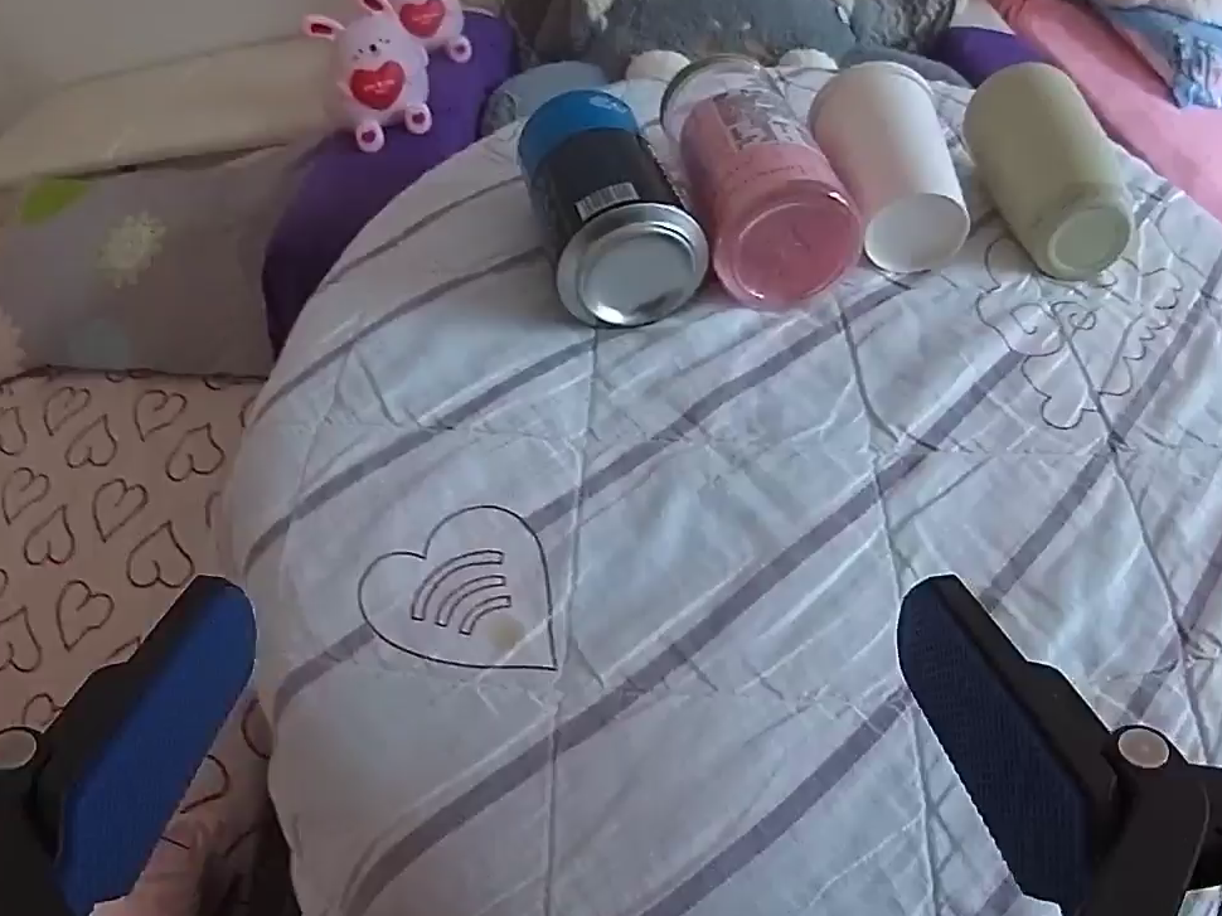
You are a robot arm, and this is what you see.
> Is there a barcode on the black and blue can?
Yes, there is.
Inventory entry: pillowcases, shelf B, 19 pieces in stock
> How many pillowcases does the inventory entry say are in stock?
19 pieces
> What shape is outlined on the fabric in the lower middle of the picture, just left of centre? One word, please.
Heart
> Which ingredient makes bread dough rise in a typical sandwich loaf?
Yeast
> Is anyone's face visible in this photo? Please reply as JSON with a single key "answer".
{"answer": "no"}
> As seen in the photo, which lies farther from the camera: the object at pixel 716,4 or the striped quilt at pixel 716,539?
As for the object at pixel 716,4 and the striped quilt at pixel 716,539, the farther away is the object at pixel 716,4.
